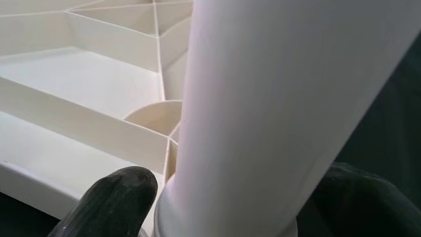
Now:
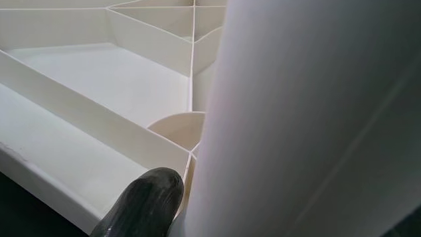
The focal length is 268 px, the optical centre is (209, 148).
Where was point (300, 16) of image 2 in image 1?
out of view
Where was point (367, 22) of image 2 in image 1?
out of view
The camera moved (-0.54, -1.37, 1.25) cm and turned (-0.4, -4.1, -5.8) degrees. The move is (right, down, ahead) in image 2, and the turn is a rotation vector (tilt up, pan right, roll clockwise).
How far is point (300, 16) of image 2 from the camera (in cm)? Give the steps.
Same point in image 1: out of view, so can't triangulate
Depth by eye ≈ 4.0 cm
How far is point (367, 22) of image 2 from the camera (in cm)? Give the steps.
Same point in image 1: out of view, so can't triangulate
Depth by eye ≈ 3.8 cm
